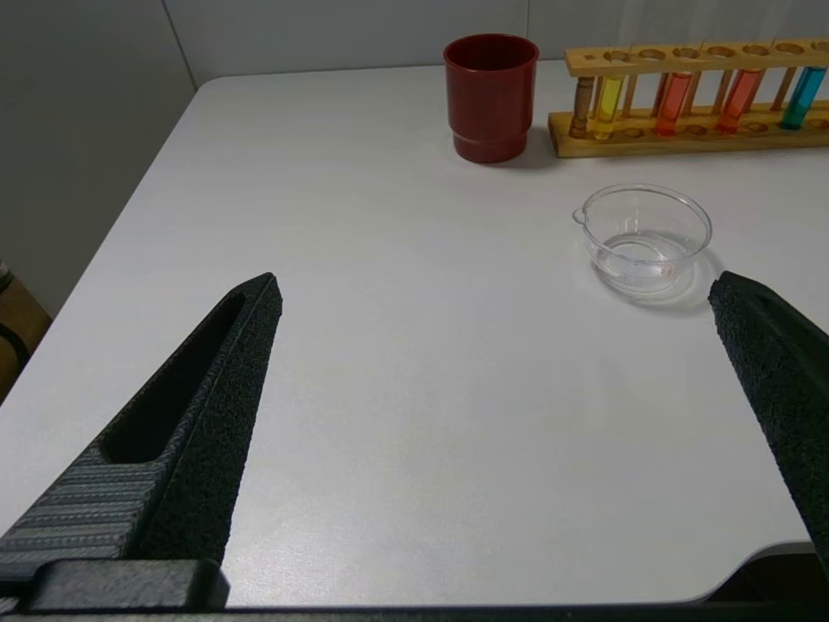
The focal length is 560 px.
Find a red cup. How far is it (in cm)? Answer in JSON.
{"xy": [478, 126], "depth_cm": 48.7}
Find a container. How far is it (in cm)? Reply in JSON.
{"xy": [643, 223], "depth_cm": 43.9}
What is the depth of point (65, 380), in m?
0.354
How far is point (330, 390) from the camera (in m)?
0.341
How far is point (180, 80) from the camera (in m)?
0.688
